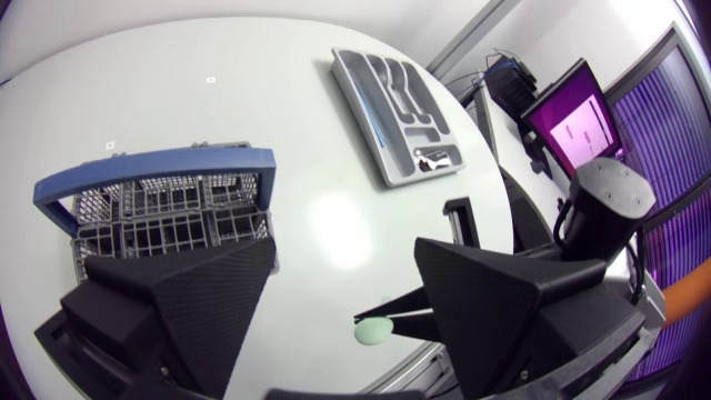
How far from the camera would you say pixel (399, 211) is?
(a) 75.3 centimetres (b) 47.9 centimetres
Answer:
b
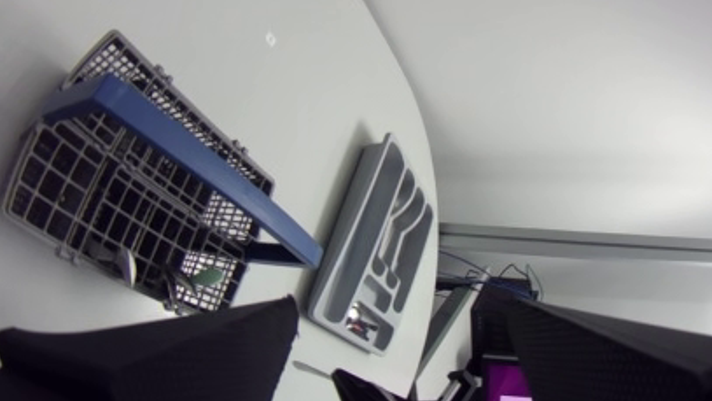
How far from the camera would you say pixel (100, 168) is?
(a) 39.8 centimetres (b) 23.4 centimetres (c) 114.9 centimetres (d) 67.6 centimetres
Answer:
b
